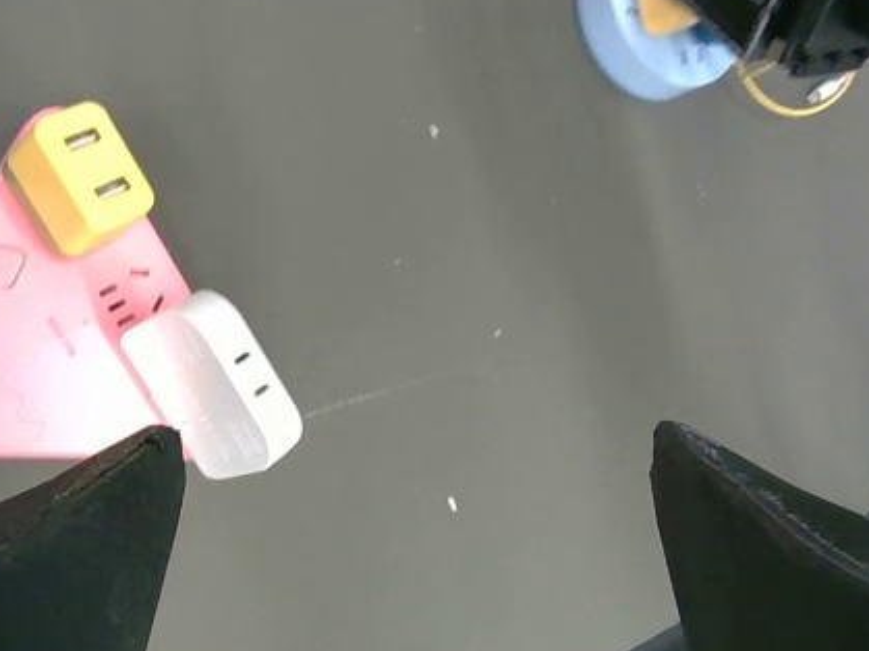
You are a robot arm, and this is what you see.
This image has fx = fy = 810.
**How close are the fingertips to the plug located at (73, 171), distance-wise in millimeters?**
168 millimetres

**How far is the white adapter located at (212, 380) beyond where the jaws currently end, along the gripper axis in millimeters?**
84 millimetres

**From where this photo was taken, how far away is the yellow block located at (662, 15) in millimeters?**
422 millimetres

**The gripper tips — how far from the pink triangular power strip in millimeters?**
190 millimetres

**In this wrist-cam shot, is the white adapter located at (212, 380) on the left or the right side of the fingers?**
Left

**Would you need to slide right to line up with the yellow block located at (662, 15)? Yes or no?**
Yes

